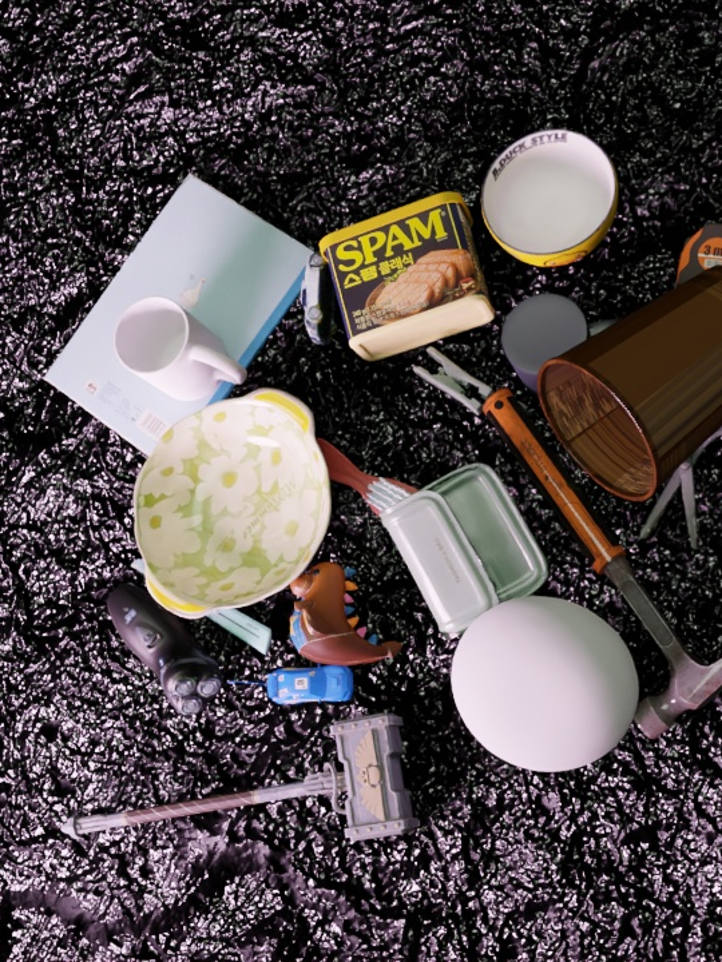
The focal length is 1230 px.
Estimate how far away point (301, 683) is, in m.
1.042
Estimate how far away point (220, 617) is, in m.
1.121
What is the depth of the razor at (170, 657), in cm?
110.2
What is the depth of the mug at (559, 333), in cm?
104.3
